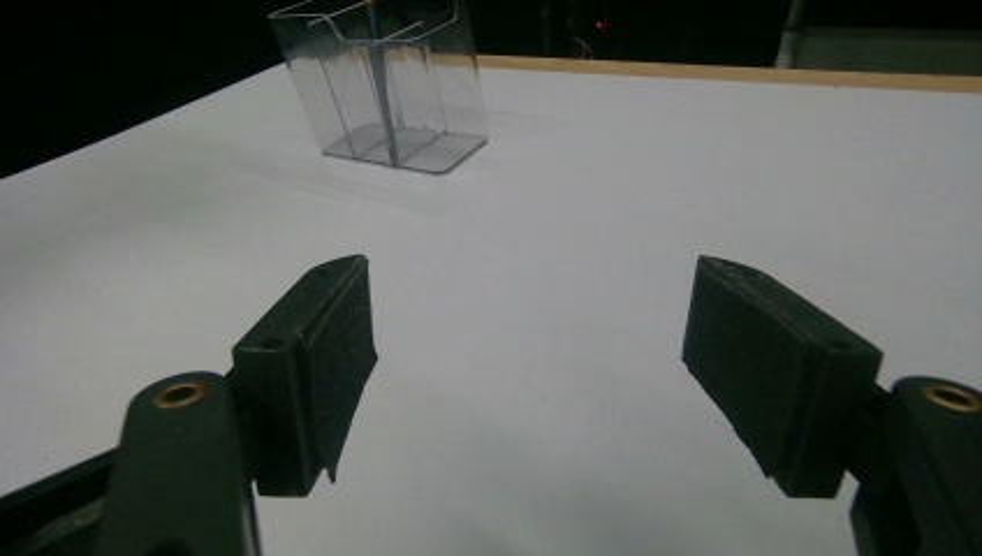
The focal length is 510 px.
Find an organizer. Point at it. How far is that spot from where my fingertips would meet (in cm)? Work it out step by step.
Where the fingertips would meet: at (529, 307), depth ≈ 11.2 cm
Organizer: at (380, 52), depth ≈ 29.0 cm
Ahead = object depth − fingertip depth = 29.0 − 11.2 = 17.8 cm
Right of the fingertips ≈ -7.2 cm
Down from the fingertips ≈ -13.7 cm
Distance = √(ahead² + right² + down²) = √(17.8² + (-7.2)² + (-13.7)²) = 23.6 cm
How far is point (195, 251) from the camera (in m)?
0.300
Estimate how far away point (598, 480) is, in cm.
15.3
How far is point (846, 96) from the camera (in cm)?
33.1
